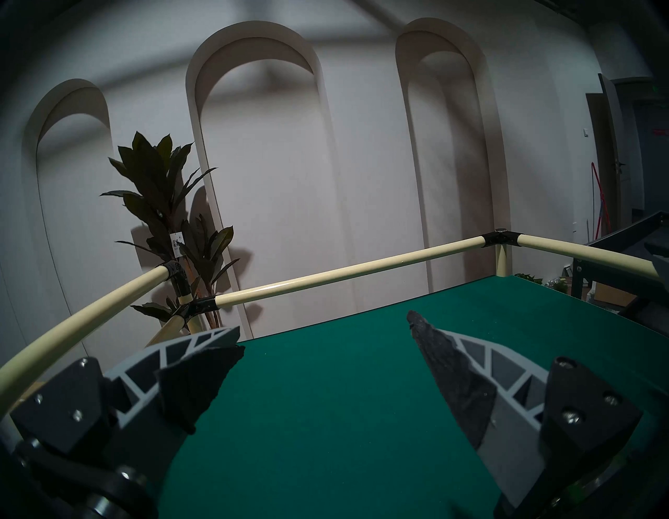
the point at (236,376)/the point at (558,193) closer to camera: The point at (236,376)
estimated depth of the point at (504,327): 449 millimetres
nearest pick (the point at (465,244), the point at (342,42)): The point at (465,244)
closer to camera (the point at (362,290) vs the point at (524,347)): The point at (524,347)
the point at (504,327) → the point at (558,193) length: 2923 millimetres
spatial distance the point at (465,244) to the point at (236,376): 583 millimetres
